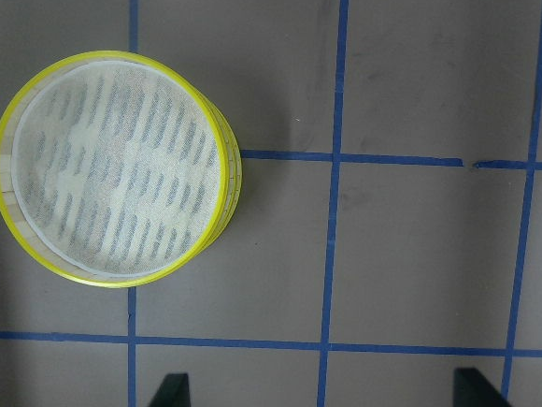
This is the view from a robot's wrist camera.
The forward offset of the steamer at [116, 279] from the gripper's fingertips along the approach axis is 0.26 m.
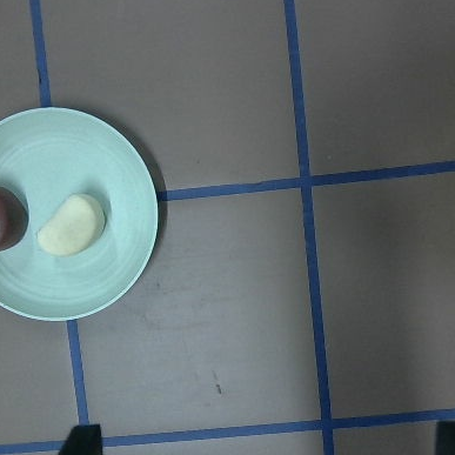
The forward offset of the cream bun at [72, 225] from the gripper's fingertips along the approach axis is 0.34 m.
